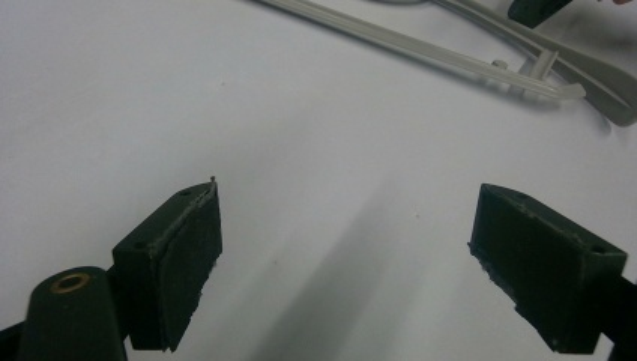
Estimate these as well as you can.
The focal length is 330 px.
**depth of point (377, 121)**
193mm

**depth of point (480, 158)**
193mm

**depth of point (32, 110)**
156mm

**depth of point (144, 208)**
141mm

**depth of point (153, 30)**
199mm

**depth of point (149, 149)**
156mm

